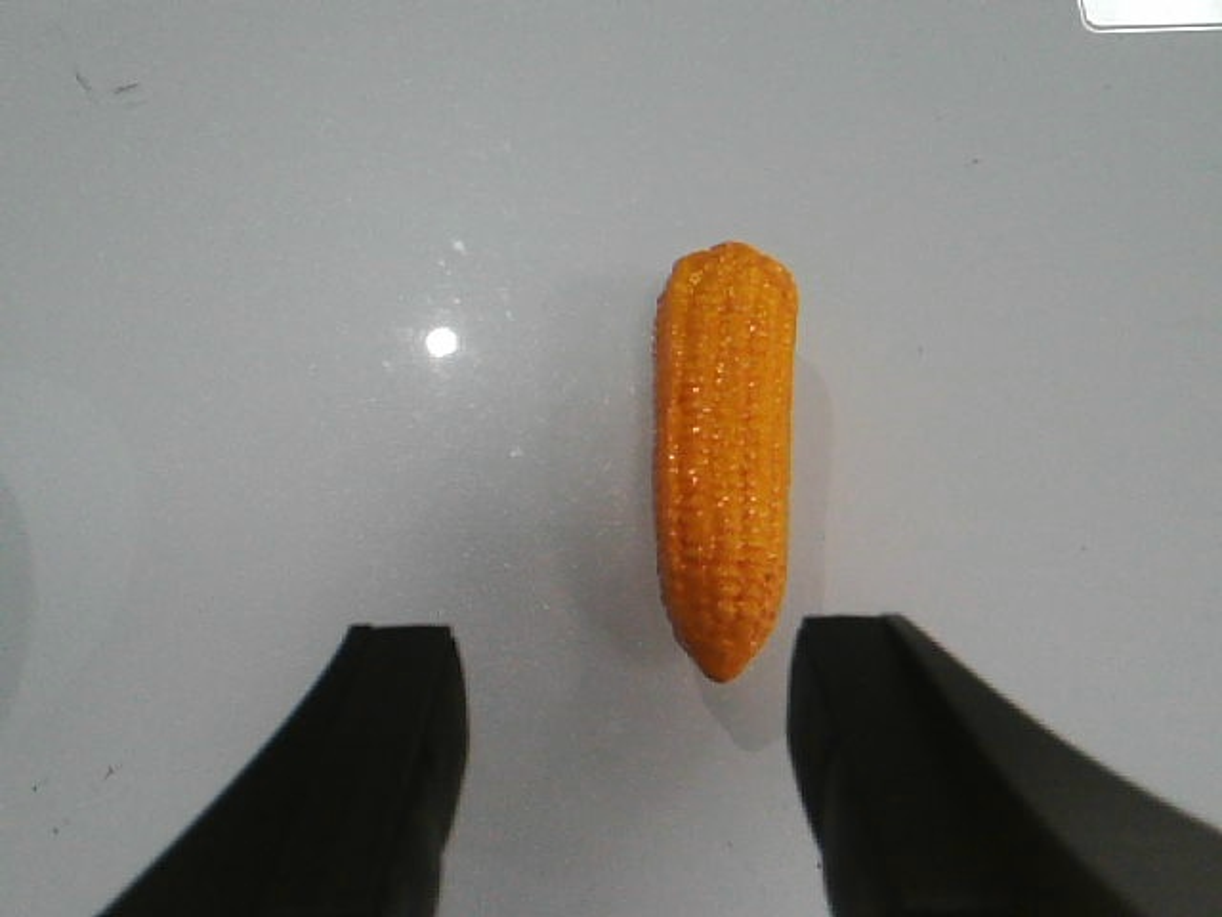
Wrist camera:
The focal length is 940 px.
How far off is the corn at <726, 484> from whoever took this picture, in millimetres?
264 mm
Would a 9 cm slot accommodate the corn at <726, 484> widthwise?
yep
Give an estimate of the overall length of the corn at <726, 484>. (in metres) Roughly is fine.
0.13 m
